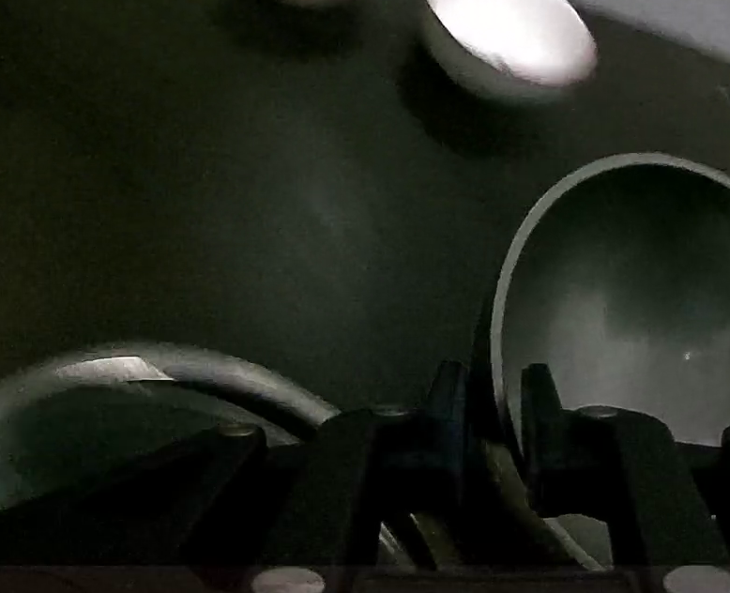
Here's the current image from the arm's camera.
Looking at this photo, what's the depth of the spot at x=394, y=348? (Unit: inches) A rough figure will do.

Roughly 10 in

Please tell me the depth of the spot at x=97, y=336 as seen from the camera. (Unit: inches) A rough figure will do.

Roughly 9 in

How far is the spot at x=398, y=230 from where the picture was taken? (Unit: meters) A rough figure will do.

Roughly 0.28 m

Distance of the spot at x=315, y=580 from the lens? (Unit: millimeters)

Roughly 64 mm

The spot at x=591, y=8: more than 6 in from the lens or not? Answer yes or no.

Yes

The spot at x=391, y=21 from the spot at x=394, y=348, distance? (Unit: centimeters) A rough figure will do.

Roughly 18 cm

